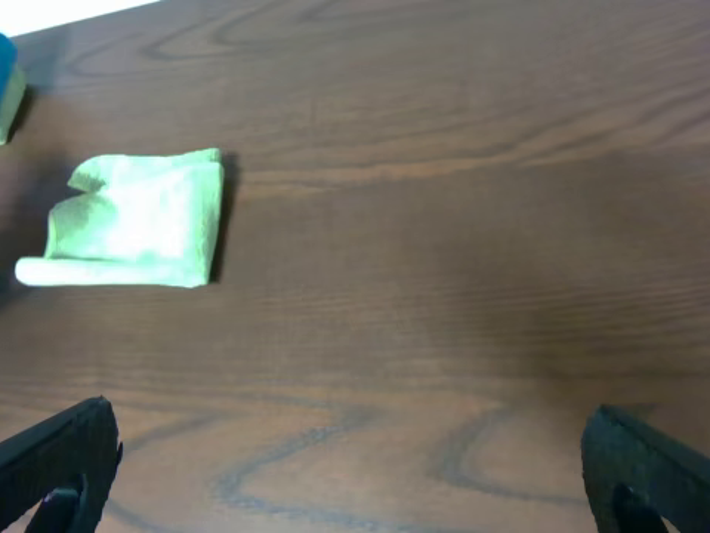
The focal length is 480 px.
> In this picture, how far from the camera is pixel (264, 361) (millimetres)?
roughly 337 mm
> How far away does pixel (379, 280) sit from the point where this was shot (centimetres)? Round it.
roughly 35 cm
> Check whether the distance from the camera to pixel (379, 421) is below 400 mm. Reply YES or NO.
YES
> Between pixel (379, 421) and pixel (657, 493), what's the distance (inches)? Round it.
roughly 9 in
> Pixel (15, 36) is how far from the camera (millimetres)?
roughly 661 mm
